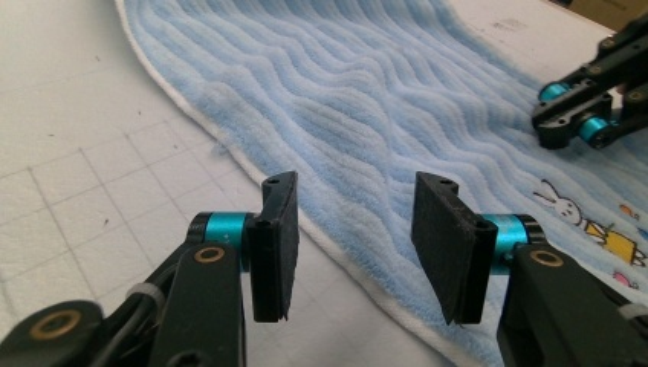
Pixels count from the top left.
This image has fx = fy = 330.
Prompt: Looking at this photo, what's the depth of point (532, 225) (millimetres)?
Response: About 78mm.

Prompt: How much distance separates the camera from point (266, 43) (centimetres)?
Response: About 24cm.

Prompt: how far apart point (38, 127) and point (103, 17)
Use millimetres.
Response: About 113mm.

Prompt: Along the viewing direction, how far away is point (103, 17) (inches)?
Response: About 9in.

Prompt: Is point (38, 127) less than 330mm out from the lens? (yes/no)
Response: Yes.

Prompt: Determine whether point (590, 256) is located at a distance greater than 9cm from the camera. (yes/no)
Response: Yes.

